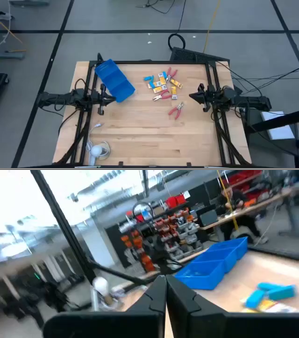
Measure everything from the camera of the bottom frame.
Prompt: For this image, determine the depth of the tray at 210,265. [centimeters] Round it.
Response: approx. 55 centimeters

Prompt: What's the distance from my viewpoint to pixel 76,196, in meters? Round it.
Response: approx. 3.69 meters

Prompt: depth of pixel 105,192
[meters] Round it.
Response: approx. 3.80 meters

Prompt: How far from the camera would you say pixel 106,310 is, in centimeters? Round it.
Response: approx. 65 centimeters

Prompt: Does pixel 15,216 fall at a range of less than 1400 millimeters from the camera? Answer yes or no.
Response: no

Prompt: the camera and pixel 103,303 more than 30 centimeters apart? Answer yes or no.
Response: yes

